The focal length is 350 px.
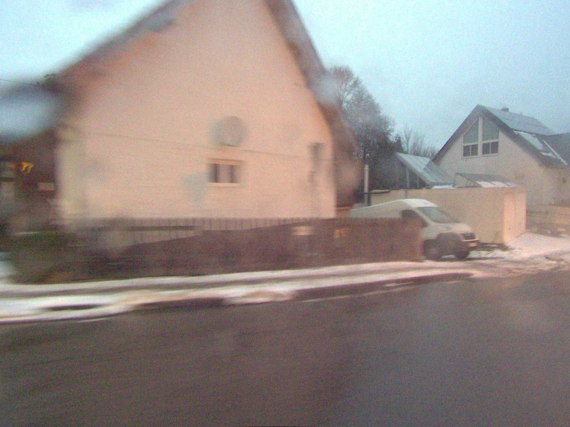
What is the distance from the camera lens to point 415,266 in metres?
9.23

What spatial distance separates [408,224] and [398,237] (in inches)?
21.0

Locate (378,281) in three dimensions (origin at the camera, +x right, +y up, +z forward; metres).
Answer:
(2.08, -1.46, 7.89)

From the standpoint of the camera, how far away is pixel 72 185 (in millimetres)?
7523

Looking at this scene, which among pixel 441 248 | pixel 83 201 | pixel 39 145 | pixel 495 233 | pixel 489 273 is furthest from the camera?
pixel 495 233

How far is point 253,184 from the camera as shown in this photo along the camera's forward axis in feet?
35.8

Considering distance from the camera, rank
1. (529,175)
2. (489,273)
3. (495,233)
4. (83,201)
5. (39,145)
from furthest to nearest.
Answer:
(529,175) → (495,233) → (489,273) → (39,145) → (83,201)

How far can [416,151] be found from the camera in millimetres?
24158

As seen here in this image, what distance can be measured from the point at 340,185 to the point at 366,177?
7.15 ft

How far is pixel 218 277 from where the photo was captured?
7504mm

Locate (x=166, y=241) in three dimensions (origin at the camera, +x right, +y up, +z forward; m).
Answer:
(-2.54, -0.58, 7.46)

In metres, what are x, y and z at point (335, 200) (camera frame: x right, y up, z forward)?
(2.55, 0.61, 17.87)

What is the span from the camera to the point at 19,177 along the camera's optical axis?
29.8 ft

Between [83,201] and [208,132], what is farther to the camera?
[208,132]

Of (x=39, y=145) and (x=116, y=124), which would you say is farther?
(x=39, y=145)

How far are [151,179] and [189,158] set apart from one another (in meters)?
1.20

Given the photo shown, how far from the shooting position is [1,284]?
21.5 feet

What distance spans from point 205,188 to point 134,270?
2838mm

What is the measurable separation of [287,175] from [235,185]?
98.1 inches

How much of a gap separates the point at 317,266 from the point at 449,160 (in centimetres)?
3181

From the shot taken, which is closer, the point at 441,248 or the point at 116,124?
the point at 116,124

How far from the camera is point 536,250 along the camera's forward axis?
1406 cm

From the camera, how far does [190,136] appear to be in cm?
910
